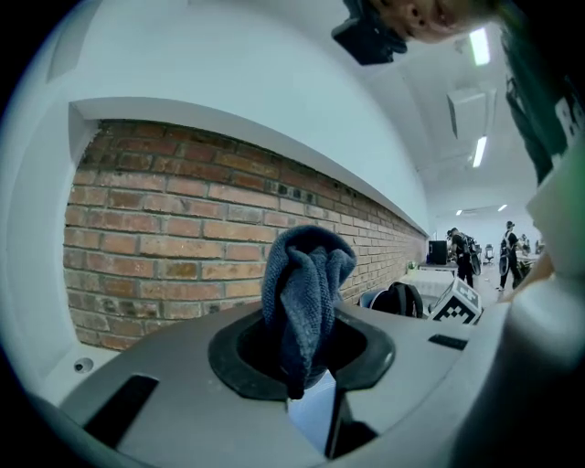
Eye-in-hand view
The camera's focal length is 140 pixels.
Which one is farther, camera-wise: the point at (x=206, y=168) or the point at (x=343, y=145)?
The point at (x=343, y=145).
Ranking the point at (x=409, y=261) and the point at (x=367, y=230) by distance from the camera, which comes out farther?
The point at (x=409, y=261).
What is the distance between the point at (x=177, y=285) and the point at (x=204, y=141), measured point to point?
17.6 inches.
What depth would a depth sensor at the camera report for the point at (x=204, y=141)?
13.9 inches.
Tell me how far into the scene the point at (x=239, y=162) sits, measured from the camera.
16.5 inches.
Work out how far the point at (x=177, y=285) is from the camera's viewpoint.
11.6 inches.
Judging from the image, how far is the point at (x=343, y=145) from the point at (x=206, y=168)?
20.9 inches.
